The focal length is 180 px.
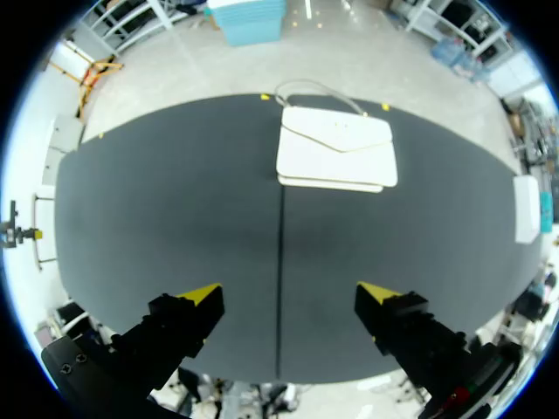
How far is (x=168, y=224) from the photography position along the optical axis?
1.082ft

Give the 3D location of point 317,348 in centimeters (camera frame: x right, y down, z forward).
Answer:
(6.5, 28.9, 32.8)

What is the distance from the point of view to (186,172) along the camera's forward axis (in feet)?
1.082

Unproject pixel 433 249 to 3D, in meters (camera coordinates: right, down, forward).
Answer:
(0.338, 0.075, 0.327)

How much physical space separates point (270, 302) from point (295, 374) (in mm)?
221

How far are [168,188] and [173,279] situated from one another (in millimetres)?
197

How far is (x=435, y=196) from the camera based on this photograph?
1.072 ft

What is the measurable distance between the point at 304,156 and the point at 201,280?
302 millimetres

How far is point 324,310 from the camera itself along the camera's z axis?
32.8 centimetres

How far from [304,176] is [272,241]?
13.0cm

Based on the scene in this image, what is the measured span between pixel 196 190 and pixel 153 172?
135 mm

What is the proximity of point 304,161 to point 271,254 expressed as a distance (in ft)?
0.560

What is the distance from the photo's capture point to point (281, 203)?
12.95 inches

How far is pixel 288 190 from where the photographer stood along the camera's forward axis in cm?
32.9

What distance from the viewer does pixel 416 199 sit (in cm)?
32.7

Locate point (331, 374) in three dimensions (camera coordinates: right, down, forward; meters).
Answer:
(0.109, 0.391, 0.328)

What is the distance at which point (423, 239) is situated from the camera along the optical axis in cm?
32.7

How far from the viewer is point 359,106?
32.8cm
